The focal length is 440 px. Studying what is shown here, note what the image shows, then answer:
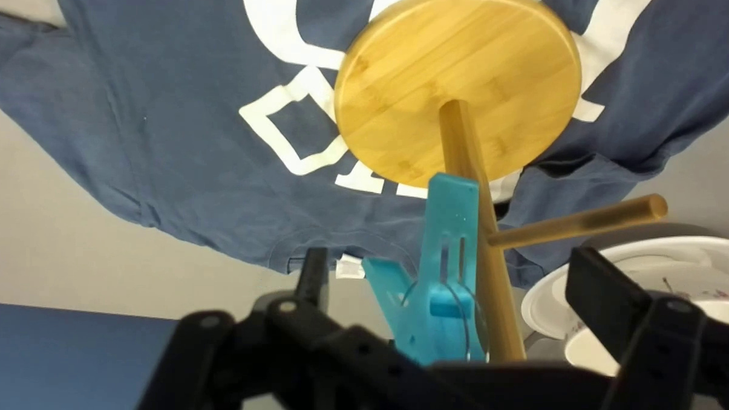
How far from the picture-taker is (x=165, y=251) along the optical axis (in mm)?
474

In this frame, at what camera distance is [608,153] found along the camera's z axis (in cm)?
33.5

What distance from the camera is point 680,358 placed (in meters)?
0.089

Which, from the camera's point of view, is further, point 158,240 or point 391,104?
point 158,240

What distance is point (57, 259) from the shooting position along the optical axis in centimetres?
49.3

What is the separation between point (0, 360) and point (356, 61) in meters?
0.857

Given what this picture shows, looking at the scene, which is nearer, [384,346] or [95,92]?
[384,346]

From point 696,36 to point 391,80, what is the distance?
182 millimetres

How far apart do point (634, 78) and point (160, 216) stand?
1.318 ft

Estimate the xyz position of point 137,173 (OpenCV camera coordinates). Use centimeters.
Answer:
(-19.2, -2.6, 37.5)

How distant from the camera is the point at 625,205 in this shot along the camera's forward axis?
0.157 metres

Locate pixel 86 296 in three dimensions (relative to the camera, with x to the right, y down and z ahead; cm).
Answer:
(-35.2, 11.6, 56.1)

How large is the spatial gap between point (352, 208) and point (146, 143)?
17.6 cm

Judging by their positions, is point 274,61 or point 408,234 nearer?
point 274,61

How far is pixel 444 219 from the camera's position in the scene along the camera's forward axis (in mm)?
187

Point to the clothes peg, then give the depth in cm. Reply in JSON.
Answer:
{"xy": [430, 277], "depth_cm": 18.1}

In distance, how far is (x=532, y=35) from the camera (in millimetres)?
260

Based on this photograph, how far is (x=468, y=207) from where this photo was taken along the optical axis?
18.8 centimetres
